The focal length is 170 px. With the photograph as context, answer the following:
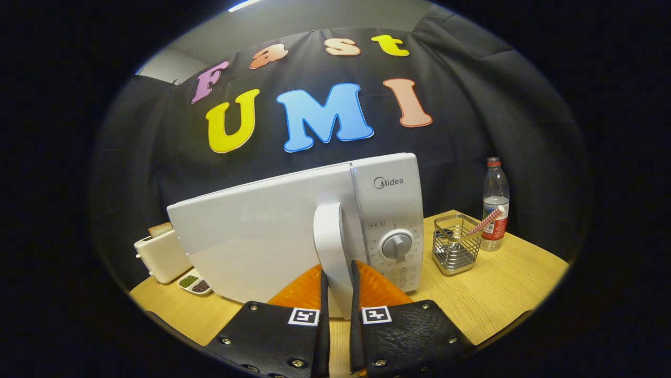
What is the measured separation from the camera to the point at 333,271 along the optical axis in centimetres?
11.9

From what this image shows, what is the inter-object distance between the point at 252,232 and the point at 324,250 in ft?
0.284

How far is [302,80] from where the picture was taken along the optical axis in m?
0.563

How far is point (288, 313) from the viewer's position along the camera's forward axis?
0.203 feet

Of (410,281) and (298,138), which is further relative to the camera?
(298,138)

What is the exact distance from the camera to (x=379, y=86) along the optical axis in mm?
570

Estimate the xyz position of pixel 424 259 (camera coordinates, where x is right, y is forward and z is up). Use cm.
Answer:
(16.7, 29.5, -14.6)

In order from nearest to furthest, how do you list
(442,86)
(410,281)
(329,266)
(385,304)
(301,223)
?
(385,304) < (329,266) < (301,223) < (410,281) < (442,86)

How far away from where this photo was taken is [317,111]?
57.9 cm

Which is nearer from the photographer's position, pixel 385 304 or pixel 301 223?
pixel 385 304

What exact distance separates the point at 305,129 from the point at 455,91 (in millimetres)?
735

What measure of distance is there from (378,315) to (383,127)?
0.654 metres

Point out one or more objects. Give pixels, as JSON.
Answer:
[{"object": "microwave", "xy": [315, 226]}, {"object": "table", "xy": [498, 293]}]

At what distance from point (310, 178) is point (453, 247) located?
0.263 meters

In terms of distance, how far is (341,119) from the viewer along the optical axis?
1.916 feet

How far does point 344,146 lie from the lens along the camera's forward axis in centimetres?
59.6

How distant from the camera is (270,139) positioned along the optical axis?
1.930 feet

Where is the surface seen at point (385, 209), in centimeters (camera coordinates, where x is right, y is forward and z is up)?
(4.4, 16.6, -1.5)
